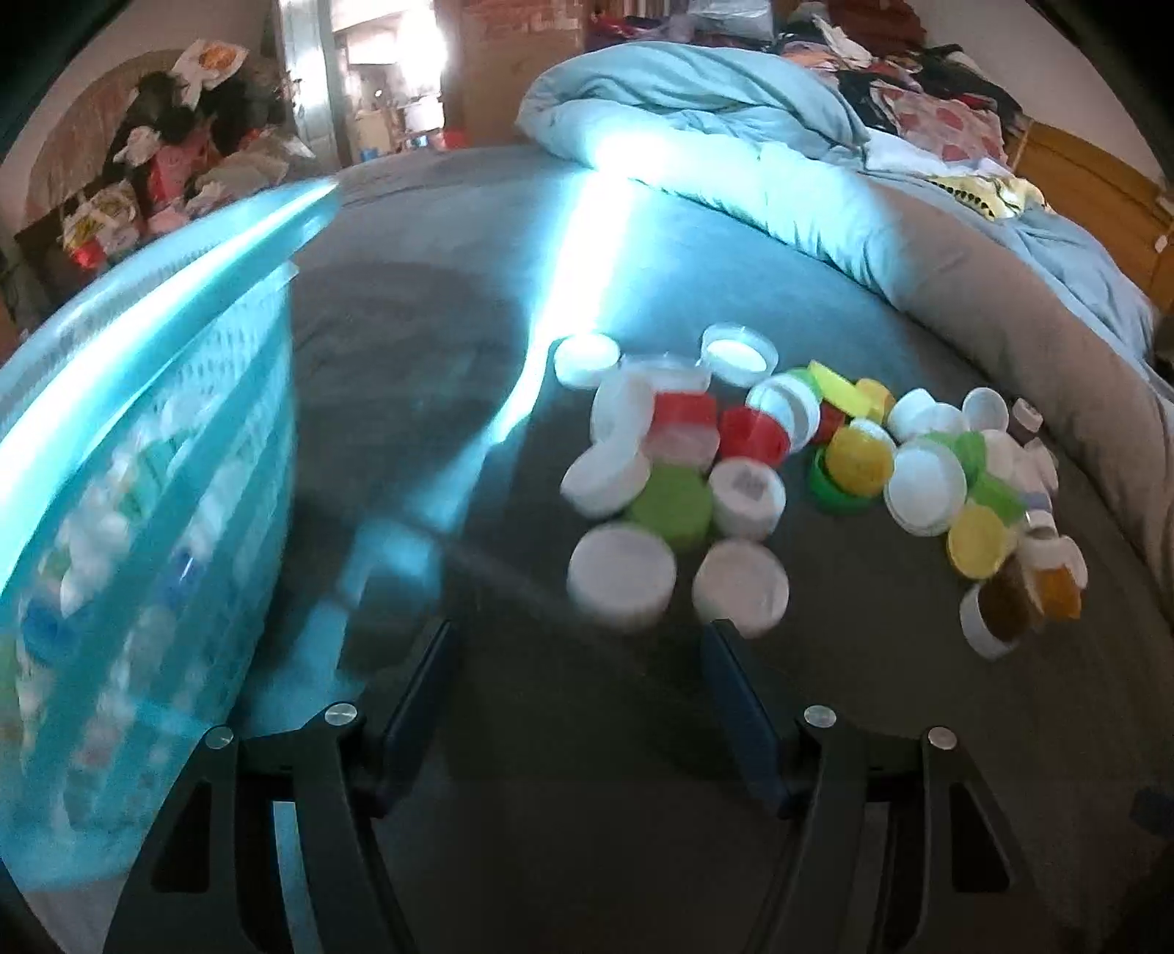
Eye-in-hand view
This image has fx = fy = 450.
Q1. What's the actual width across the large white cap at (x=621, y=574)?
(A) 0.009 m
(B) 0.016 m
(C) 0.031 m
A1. (C) 0.031 m

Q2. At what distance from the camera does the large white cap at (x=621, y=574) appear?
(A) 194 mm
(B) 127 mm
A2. (B) 127 mm

